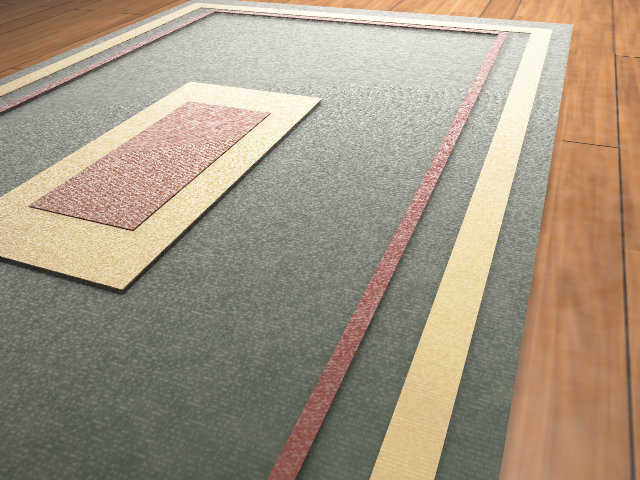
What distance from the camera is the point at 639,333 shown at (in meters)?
0.89

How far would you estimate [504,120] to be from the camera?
1.50 meters

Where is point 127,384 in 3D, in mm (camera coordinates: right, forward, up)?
(-269, 806, -202)

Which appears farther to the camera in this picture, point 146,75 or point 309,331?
point 146,75

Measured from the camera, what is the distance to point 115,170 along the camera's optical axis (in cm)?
130.1

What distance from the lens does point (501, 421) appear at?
2.428 feet

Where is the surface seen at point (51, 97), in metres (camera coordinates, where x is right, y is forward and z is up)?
(-0.805, 1.729, 0.427)

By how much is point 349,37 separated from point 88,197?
51.78 inches

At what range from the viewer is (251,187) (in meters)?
1.25

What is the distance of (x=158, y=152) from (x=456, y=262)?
76.2 cm

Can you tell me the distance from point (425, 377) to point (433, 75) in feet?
4.09

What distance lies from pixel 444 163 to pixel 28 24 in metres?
2.11

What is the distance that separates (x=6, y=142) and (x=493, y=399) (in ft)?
4.37

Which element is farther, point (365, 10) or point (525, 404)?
point (365, 10)

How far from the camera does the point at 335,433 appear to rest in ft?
2.40

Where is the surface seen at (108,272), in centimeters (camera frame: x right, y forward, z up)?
(-36.6, 99.9, -5.6)

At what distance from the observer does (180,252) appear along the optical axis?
1061 mm

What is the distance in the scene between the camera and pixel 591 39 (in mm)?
2131

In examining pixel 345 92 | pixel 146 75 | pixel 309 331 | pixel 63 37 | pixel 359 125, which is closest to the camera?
pixel 309 331

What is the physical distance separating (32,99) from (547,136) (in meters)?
1.46

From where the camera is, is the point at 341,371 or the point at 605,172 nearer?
the point at 341,371

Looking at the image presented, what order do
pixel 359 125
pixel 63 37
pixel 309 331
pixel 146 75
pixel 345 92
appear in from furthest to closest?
pixel 63 37
pixel 146 75
pixel 345 92
pixel 359 125
pixel 309 331

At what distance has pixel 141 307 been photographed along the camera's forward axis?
3.079 ft
